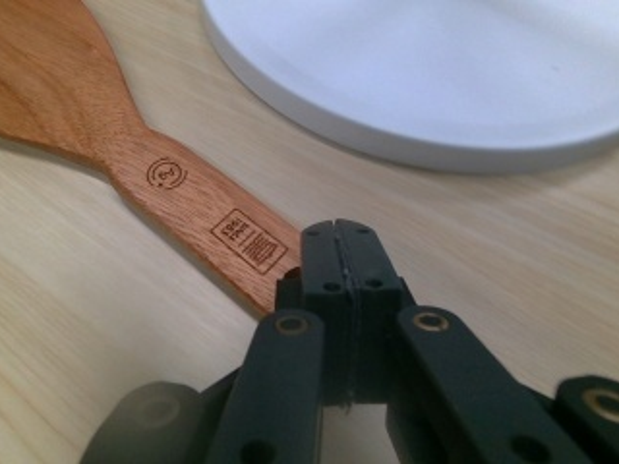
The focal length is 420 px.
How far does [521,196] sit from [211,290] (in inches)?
4.08

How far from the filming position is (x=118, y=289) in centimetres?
11.7

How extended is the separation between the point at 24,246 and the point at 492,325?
13.8 centimetres

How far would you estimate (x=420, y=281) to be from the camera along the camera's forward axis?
0.12 meters

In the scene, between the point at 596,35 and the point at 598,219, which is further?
the point at 596,35

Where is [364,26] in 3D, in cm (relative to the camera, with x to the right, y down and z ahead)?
(2.1, -7.9, 16.2)

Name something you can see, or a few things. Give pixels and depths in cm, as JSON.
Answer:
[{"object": "spatula", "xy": [33, 87], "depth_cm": 13.5}]

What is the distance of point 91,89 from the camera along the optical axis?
13.8 centimetres

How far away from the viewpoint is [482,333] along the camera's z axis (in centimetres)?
11.7

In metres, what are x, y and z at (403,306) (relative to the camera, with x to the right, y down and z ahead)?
(0.017, 0.013, 0.076)

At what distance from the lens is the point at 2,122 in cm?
13.6

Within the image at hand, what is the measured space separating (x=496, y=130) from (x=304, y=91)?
0.06 meters

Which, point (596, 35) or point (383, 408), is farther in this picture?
point (596, 35)

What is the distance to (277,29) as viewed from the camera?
0.16 m

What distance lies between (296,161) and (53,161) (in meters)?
0.08

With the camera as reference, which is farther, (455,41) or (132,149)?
(455,41)

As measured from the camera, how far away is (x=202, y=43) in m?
0.17

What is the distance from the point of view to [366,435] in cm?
10.0
